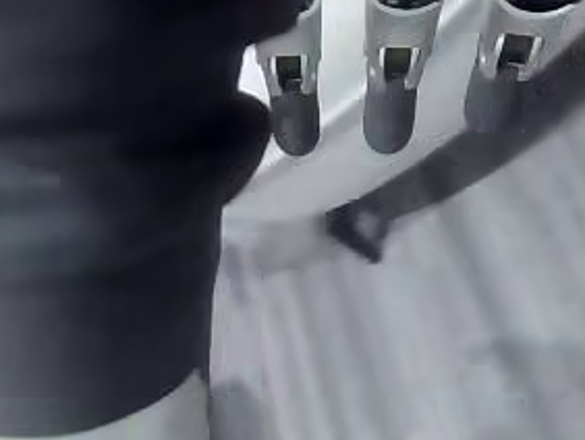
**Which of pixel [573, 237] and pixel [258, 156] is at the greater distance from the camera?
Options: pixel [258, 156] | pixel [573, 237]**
pixel [573, 237]

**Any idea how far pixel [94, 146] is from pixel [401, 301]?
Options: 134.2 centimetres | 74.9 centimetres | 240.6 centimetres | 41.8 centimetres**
74.9 centimetres

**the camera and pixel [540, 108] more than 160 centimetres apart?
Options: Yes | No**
No

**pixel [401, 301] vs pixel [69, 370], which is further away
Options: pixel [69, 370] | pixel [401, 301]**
pixel [401, 301]

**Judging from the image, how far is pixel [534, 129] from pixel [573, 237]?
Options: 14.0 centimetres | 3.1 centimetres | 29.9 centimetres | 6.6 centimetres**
14.0 centimetres

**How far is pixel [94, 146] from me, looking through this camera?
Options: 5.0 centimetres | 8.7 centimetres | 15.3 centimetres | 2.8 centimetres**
5.0 centimetres

